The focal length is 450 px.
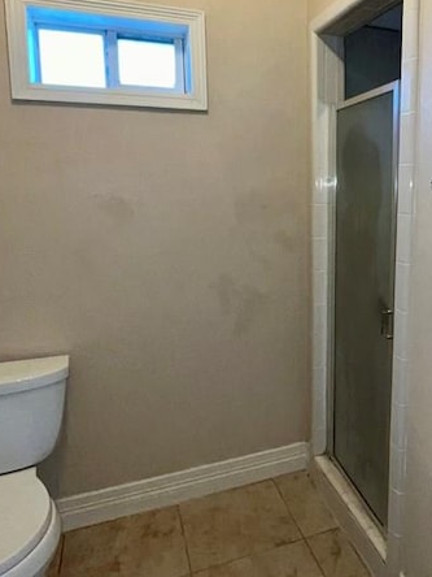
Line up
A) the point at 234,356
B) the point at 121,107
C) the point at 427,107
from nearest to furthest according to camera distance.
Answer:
the point at 427,107
the point at 121,107
the point at 234,356

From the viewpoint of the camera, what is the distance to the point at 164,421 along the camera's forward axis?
206 cm

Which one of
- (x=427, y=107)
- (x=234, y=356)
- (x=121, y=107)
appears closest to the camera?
(x=427, y=107)

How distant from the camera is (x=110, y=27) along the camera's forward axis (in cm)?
172

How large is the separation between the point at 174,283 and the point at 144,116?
677mm

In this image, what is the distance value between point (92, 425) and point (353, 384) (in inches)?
42.0

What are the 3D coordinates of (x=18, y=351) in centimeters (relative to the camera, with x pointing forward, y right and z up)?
(184, -70, -21)

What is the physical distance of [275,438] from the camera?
220 cm

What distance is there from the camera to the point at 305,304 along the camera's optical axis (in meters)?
2.07

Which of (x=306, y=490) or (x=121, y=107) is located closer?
(x=121, y=107)

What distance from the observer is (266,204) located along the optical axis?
193cm

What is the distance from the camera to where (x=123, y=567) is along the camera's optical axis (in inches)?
72.3

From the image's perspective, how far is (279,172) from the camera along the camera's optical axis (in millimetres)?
1907

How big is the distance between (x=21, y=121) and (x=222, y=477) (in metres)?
1.68

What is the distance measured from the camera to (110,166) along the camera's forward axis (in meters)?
1.77

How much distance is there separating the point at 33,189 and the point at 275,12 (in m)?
1.19

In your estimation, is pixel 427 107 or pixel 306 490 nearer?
pixel 427 107

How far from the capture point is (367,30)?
1784 mm

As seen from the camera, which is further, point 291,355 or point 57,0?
point 291,355

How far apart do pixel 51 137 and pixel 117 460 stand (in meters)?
1.31

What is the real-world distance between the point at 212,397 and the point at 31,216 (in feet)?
3.41

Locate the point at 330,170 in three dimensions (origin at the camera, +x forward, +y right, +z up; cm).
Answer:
(184, 50, 51)

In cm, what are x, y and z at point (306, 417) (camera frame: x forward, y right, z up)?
(220, 46, -61)
